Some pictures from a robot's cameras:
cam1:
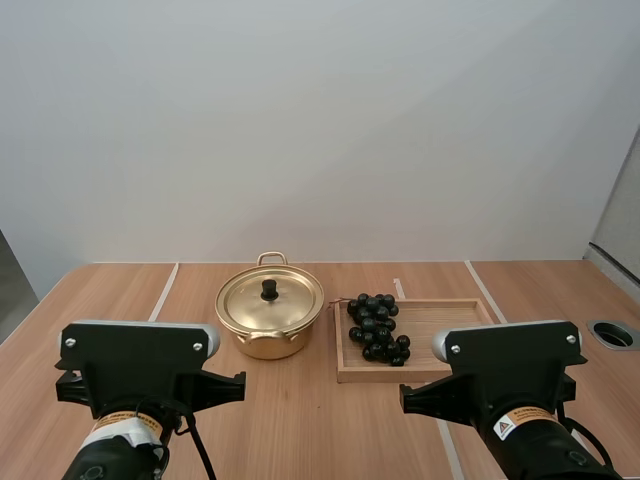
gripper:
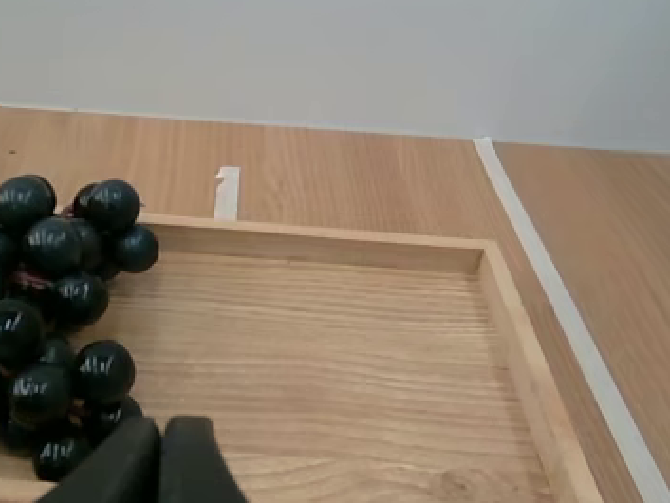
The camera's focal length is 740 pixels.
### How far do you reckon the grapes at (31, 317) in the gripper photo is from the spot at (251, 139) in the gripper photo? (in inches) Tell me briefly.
Roughly 10.2 inches in a straight line.

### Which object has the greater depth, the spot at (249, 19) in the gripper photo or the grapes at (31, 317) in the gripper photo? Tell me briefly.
Looks like the spot at (249, 19) in the gripper photo.

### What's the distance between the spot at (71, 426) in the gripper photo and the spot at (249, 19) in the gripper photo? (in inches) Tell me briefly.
Approximately 11.5 inches.

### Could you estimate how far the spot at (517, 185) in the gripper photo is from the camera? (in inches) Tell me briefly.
Roughly 18.1 inches from the viewpoint.

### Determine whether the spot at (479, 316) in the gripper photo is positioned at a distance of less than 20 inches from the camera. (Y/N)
Y

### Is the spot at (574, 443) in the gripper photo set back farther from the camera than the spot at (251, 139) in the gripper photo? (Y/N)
N

